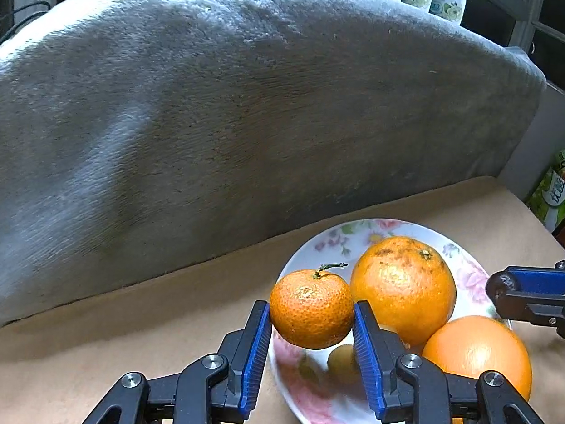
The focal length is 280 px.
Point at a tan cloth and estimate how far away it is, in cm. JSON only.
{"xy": [91, 343], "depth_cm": 14.1}
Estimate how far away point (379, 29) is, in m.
0.123
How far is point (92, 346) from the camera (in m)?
0.141
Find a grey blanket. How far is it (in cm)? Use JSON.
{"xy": [227, 116], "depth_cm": 11.7}
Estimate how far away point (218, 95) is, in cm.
10.8
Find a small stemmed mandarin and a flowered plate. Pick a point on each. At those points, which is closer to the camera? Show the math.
Small stemmed mandarin: at (312, 308), depth ≈ 10.4 cm
Flowered plate: at (318, 403), depth ≈ 13.1 cm
Compare the depths: 10.4 < 13.1
Closer to the camera: small stemmed mandarin
